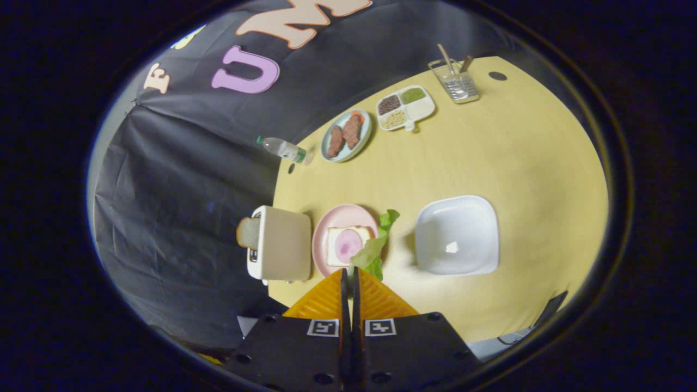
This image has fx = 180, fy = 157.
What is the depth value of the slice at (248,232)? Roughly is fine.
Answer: roughly 41 centimetres
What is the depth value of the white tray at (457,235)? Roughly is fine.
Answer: roughly 27 centimetres
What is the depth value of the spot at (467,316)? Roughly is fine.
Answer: roughly 21 centimetres
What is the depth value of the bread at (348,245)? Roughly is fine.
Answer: roughly 41 centimetres
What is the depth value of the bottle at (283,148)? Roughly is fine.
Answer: roughly 58 centimetres
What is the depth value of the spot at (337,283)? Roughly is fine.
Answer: roughly 12 centimetres
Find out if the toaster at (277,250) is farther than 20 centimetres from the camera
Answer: yes
